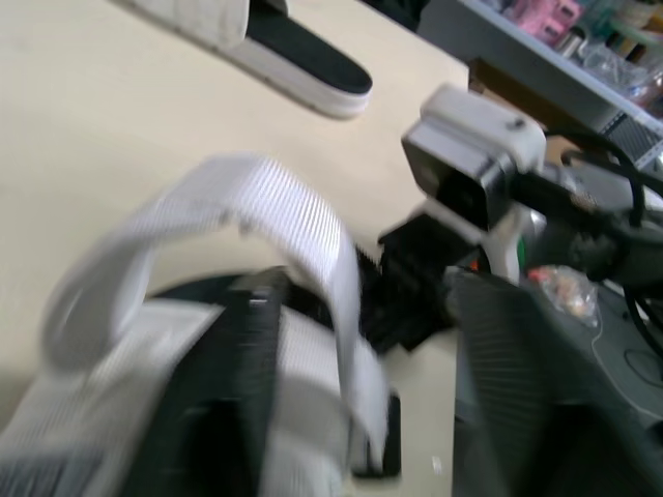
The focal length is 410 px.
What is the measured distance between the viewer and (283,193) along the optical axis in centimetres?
8.6

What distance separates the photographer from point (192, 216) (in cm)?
7.8

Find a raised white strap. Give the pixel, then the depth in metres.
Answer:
(300, 223), 0.083 metres

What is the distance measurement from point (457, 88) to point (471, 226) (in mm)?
54

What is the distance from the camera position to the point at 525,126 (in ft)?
0.436

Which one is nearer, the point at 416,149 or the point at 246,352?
the point at 246,352

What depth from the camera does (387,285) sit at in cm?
18.3

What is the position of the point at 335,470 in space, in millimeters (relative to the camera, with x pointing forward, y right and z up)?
(120, 1, -66)

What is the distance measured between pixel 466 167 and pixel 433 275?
4.9 centimetres

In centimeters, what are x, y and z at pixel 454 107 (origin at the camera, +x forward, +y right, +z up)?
(14.7, 4.4, 5.1)

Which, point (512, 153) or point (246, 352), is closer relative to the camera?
point (246, 352)

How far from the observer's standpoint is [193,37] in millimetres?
341

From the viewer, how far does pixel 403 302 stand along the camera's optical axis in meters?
0.178

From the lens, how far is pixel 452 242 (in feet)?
0.571

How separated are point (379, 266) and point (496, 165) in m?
0.075

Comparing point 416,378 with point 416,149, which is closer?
point 416,149

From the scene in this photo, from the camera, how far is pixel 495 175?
0.132m

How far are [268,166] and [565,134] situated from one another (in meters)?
0.210
